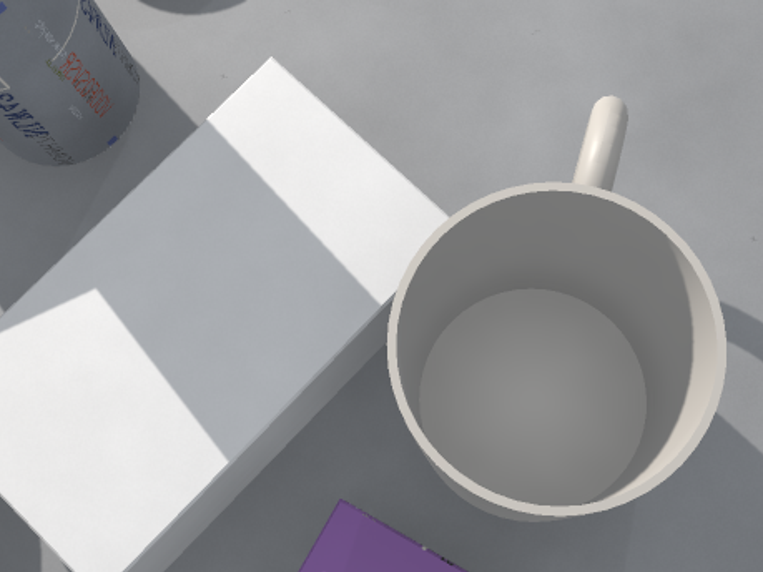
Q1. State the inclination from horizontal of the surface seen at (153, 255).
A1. around 0°

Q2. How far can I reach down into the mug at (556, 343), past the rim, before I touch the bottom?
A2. around 0.097 m

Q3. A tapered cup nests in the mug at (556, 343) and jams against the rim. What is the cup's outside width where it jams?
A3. around 0.075 m

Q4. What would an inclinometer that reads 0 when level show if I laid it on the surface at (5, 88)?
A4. around 90°

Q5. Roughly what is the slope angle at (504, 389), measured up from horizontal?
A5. around 0°

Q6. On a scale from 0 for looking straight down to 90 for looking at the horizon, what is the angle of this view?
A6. around 14°

